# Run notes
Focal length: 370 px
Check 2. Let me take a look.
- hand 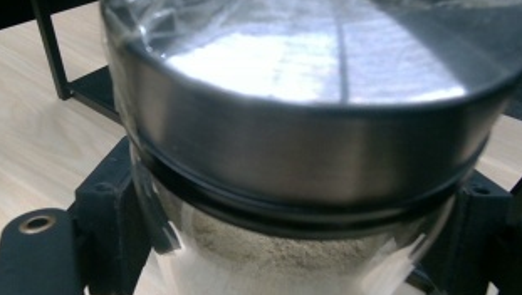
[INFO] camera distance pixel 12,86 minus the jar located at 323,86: 12.8 inches
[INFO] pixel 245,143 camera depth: 1.8 inches
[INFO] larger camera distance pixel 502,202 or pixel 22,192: pixel 22,192
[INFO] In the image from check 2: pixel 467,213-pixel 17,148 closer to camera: pixel 467,213
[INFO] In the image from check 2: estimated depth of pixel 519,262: 2.6 inches
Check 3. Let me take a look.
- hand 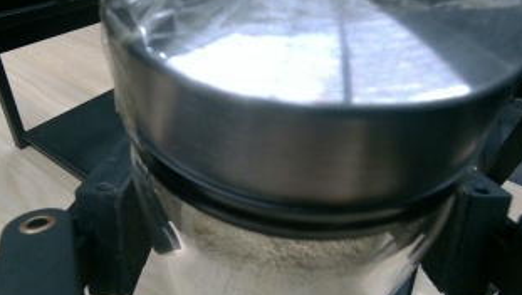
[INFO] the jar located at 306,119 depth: 1.7 inches
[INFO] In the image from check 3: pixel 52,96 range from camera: 16.9 inches
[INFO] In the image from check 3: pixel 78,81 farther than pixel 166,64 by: 16.3 inches
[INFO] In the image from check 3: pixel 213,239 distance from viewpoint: 2.4 inches
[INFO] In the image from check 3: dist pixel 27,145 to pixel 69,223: 14.0 inches
